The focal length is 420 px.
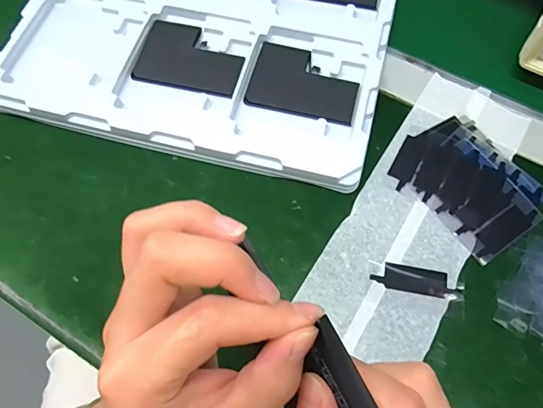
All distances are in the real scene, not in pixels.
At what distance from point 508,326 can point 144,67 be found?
344mm

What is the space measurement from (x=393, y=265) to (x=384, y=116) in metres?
0.129

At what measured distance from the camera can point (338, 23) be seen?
0.377 m

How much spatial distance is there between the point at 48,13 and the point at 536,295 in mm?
469

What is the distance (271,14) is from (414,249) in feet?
0.785

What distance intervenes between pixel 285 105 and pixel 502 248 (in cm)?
19.9

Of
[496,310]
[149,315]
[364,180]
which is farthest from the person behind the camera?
[364,180]

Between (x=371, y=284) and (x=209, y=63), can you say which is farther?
(x=209, y=63)

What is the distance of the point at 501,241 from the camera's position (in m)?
0.303

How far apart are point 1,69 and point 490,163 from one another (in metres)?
0.408

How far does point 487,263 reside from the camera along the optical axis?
0.297 m

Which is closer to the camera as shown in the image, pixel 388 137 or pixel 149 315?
pixel 149 315

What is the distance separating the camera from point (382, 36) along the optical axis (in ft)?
1.195

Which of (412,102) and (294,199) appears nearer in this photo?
(294,199)

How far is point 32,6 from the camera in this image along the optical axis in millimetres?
382

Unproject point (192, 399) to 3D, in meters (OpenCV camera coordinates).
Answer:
(-0.027, 0.068, 0.145)

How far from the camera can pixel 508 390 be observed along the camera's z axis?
0.262 m

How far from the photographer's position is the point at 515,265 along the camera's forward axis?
297 millimetres

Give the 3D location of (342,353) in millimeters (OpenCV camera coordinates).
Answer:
(25, 54, 150)

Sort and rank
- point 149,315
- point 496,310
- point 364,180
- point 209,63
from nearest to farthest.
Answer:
point 149,315 → point 496,310 → point 364,180 → point 209,63

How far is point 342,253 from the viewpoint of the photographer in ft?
0.991

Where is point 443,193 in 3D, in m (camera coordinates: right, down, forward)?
(0.131, -0.008, 0.318)

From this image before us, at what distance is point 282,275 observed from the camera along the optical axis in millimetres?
294
